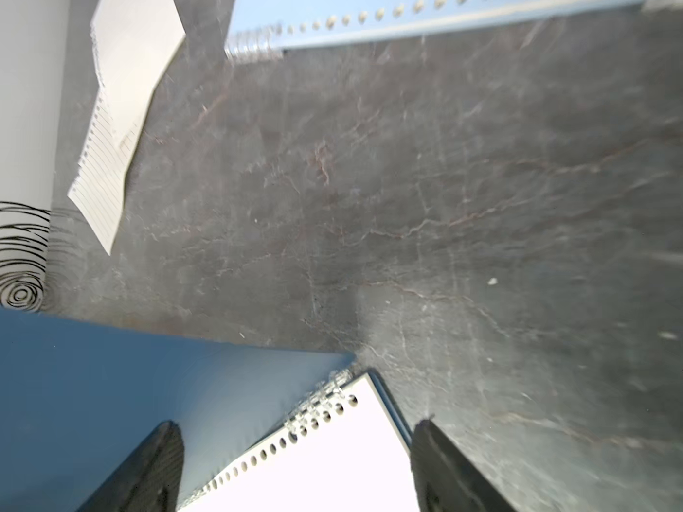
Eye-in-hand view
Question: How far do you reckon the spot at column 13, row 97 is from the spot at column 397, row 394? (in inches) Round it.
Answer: about 27 inches

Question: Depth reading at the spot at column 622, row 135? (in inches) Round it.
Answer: about 5 inches

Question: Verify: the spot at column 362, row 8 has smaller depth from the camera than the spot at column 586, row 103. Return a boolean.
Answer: false

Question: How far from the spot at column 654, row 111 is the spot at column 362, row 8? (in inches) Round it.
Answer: about 5 inches

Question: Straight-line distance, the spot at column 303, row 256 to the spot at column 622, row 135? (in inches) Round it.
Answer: about 5 inches

